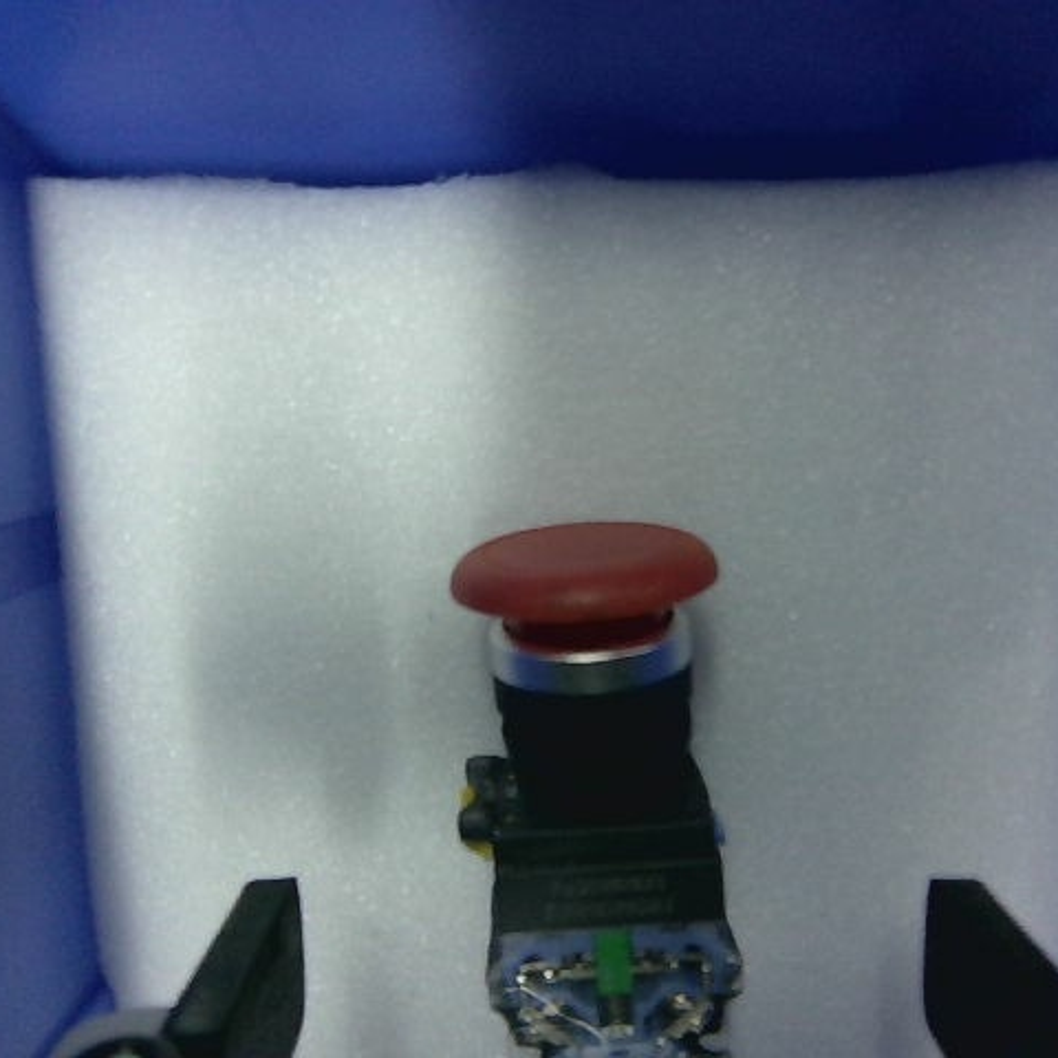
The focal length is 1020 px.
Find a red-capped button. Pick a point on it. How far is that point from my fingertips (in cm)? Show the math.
Where the fingertips would meet: at (622, 899), depth ~ 16.0 cm
Red-capped button: at (609, 578), depth ~ 13.5 cm
Ahead = object depth - fingertip depth = 13.5 - 16.0 = -2.5 cm
Right of the fingertips ~ -0.4 cm
Down from the fingertips ~ -5.1 cm
Distance = sqrt(ahead**2 + right**2 + down**2) = sqrt((-2.5)**2 + (-0.4)**2 + (-5.1)**2) = 5.7 cm
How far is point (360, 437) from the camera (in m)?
0.165
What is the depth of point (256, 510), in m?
0.167
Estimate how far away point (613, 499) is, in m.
0.167
